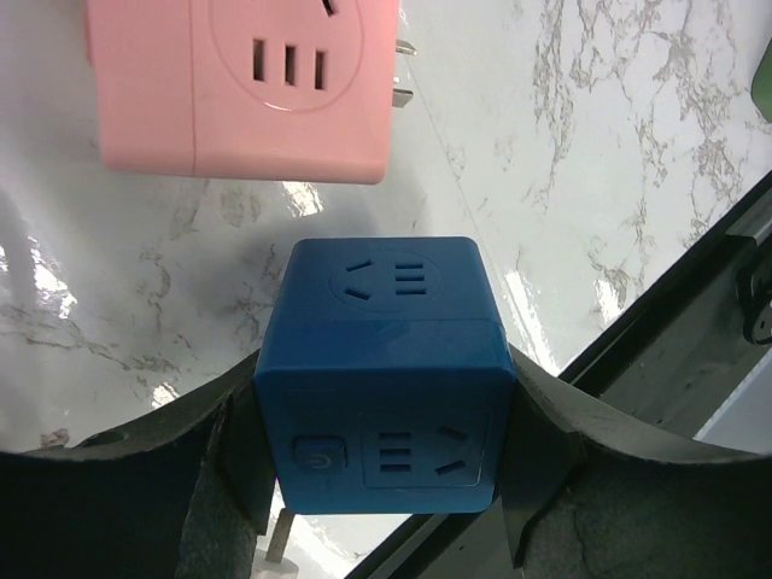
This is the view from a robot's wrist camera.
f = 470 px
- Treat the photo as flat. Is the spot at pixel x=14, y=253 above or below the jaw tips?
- above
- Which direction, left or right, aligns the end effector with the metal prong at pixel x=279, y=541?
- left
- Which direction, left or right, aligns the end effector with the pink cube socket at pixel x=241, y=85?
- left
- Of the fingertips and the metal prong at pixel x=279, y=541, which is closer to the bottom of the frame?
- the metal prong at pixel x=279, y=541
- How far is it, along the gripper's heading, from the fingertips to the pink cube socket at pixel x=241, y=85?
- approx. 0.008 m
